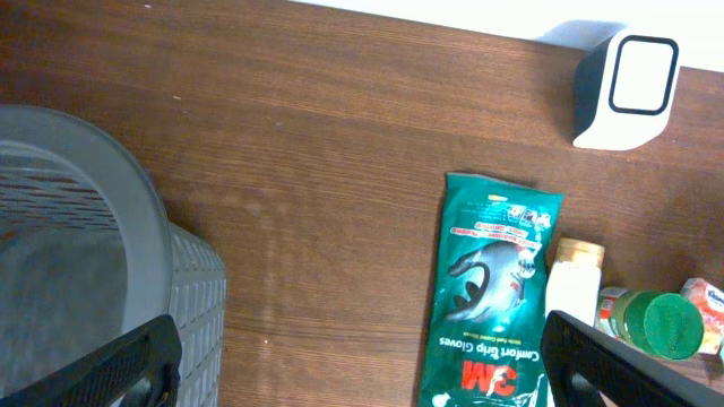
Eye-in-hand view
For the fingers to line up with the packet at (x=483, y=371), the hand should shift 13.3 centimetres right.
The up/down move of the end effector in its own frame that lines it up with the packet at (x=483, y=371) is 27.1 centimetres down.
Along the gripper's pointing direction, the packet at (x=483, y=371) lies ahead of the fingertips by 21.1 centimetres.
